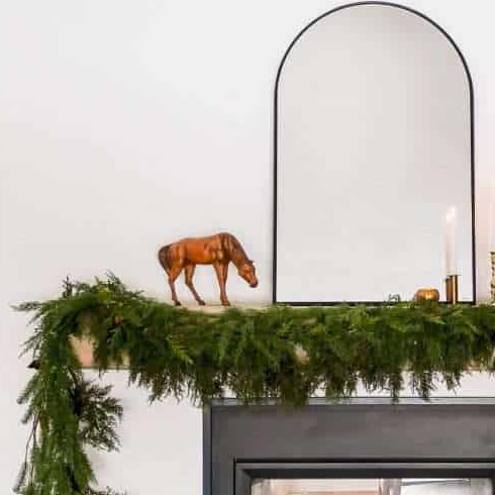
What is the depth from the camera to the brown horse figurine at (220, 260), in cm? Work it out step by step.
Opposite edges: (160, 266), (255, 266)
True size across the line of sight ≈ 26.2 cm
Size in pixels = 255 − 160 = 95 px
Focal length ≈ 880 px
Depth = focal length × true size ÷ size in pixels = 880 × 26.2 ÷ 95 = 242.7 cm
